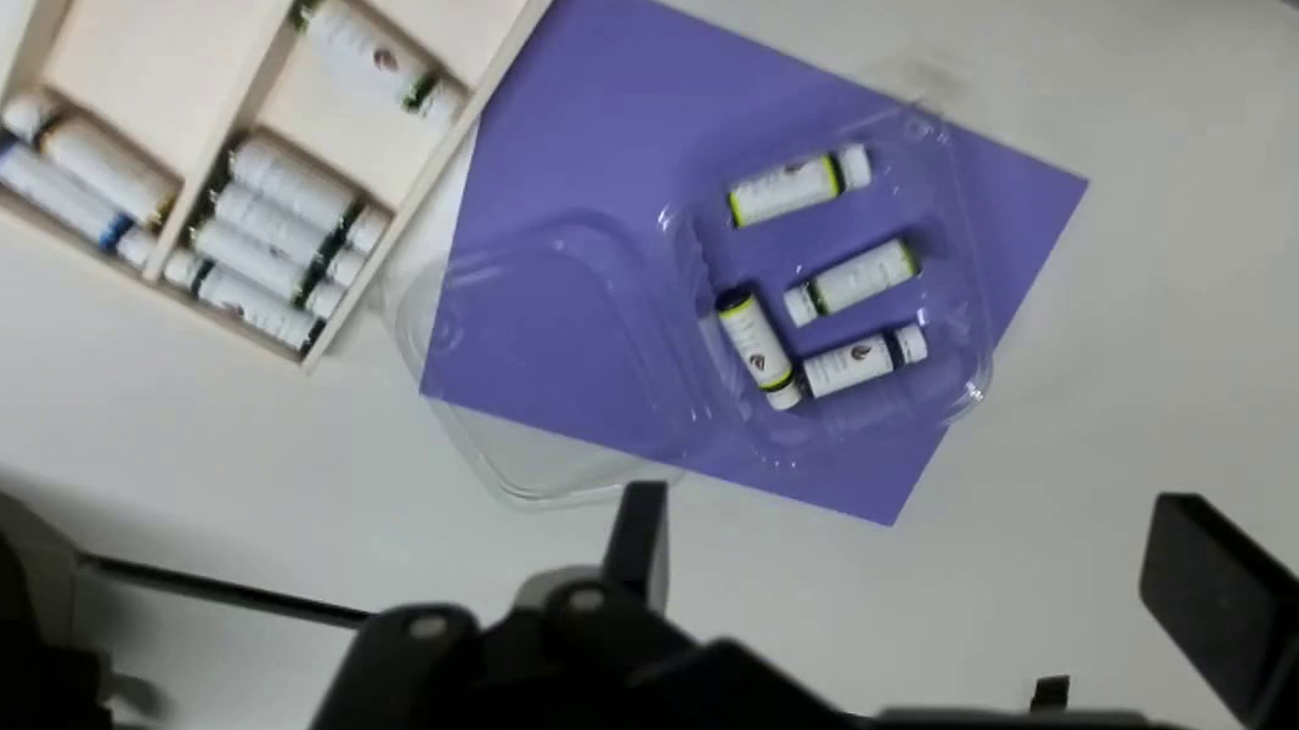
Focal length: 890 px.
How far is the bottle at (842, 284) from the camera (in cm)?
50.0
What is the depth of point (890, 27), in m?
0.46
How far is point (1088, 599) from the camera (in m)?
0.69
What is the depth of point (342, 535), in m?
0.59
